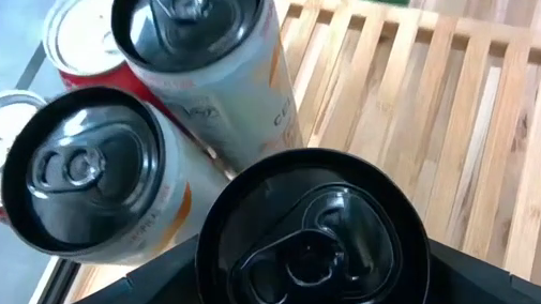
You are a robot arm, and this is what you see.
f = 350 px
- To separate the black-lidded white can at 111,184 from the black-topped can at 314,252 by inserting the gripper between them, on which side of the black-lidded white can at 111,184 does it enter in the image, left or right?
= right
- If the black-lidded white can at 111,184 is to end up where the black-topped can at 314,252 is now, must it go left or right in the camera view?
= right
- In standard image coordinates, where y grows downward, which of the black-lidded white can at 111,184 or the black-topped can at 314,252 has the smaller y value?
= the black-lidded white can
